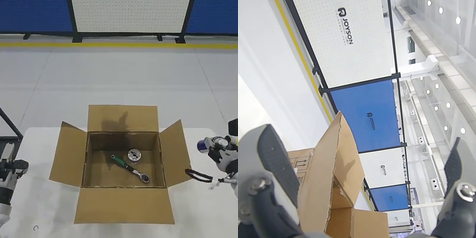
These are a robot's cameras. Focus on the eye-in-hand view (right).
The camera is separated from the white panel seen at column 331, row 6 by 6.7 ft.
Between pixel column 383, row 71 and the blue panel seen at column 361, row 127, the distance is 3.6 ft.
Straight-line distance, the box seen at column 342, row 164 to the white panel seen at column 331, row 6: 6.9 ft.
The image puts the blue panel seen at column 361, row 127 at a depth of 10.5 ft.
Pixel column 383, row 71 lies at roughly 8.3 ft from the camera.
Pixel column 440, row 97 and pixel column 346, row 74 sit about 19.6 ft from each other.
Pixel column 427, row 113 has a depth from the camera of 25.1 ft.
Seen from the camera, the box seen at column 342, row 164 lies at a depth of 1.6 ft.
